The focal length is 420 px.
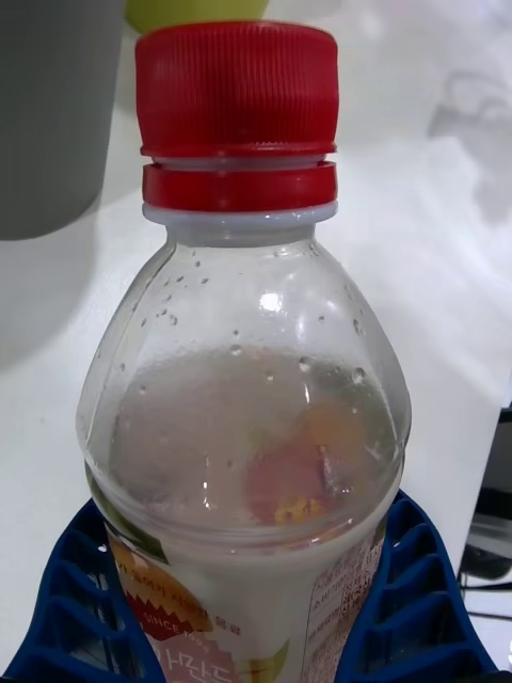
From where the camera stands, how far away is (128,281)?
0.342 m

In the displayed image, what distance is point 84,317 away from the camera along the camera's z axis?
323 millimetres

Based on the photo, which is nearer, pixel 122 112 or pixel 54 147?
pixel 54 147

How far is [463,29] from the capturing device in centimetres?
61.1

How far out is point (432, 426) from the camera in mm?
401

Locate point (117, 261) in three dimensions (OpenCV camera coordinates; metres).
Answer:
(-0.112, -0.067, 0.344)

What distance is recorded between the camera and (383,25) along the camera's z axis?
1.813 ft

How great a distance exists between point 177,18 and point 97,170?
0.199 m

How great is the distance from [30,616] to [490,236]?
576mm

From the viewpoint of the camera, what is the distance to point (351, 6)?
1.775ft

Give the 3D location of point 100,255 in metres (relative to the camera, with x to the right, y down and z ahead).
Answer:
(-0.125, -0.072, 0.341)

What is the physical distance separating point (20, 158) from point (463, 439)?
1.420ft

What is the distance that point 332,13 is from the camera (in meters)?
0.525

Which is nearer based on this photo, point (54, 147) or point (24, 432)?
point (54, 147)

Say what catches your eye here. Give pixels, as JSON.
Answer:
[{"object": "bottle", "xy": [251, 404]}]

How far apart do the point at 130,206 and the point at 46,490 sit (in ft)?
0.770

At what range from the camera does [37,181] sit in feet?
0.912

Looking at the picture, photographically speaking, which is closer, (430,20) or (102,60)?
(102,60)
